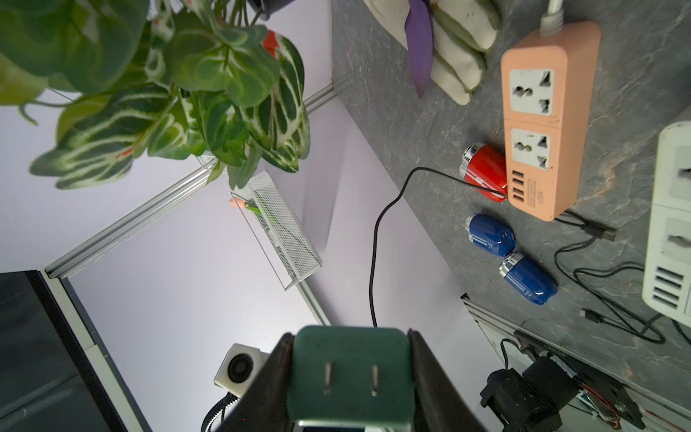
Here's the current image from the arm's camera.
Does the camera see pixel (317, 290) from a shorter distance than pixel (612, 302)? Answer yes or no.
no

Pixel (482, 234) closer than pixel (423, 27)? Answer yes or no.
no

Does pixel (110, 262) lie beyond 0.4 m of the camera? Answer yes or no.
yes

